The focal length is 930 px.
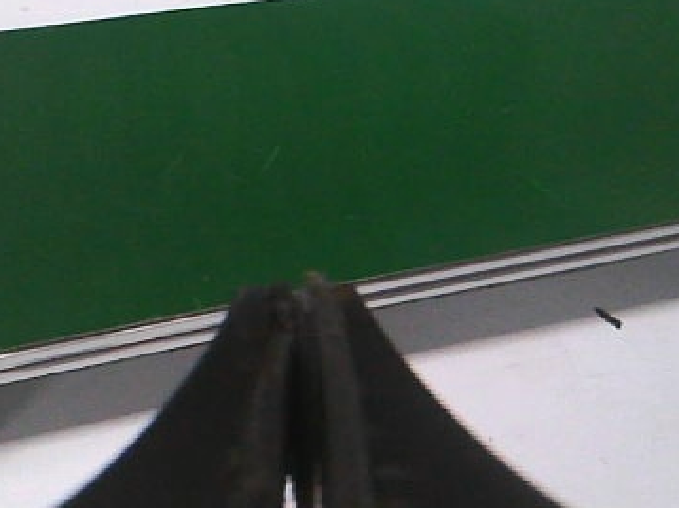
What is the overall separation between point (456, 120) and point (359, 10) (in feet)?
0.239

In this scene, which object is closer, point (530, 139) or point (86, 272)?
point (86, 272)

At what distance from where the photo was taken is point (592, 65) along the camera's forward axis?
410mm

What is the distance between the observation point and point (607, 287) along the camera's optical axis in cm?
43.6

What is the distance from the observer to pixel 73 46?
0.381 m

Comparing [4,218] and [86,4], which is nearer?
[4,218]

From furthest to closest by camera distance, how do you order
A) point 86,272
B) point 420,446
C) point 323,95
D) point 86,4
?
point 86,4, point 323,95, point 86,272, point 420,446

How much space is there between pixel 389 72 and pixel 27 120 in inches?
5.96

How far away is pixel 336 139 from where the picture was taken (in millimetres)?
372

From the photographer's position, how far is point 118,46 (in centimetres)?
38.4

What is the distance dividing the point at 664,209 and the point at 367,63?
13.3 cm

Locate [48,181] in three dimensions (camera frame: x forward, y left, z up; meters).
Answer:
(0.345, 0.109, 0.027)

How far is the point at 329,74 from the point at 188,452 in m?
0.324

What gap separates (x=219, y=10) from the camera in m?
0.402

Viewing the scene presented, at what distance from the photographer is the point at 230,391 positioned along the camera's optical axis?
0.090m

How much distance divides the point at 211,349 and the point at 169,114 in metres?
0.283

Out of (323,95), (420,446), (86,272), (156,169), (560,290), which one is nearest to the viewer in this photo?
(420,446)

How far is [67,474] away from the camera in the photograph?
1.182 feet

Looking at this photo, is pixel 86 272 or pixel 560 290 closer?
pixel 86 272

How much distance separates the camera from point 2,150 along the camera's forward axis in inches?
13.76

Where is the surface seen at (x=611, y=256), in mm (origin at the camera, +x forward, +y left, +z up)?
(376, -107, 0)

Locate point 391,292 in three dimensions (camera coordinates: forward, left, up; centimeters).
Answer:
(34.9, -1.9, -1.4)
